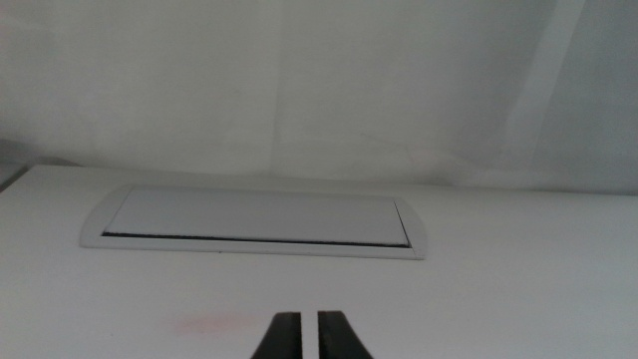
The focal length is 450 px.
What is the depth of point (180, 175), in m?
0.556
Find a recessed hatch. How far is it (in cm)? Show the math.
Pixel: (150, 217)
Endpoints: (90, 215), (419, 227)
Apparent size = √((419 - 90)² + (227 - 215)²) = 329 px
Real size ≈ 34.0 cm
Distance from the camera = focal length · real size / apparent size = 450 · 34.0 / 329 = 46.5 cm
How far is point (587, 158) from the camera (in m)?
0.585
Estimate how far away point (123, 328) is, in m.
0.331
